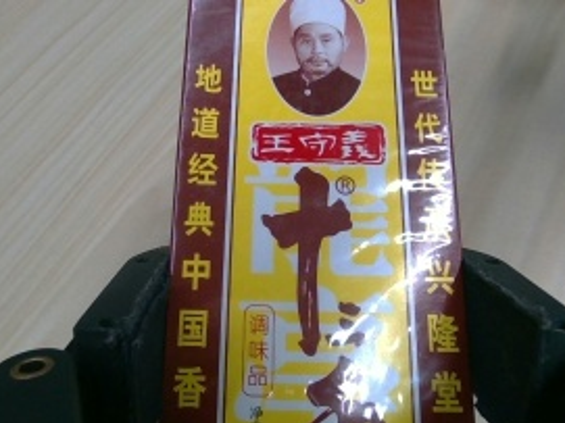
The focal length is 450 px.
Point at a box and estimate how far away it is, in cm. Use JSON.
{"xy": [317, 399], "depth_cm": 7.2}
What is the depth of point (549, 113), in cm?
20.3
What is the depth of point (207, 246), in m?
0.078
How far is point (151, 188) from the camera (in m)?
0.204
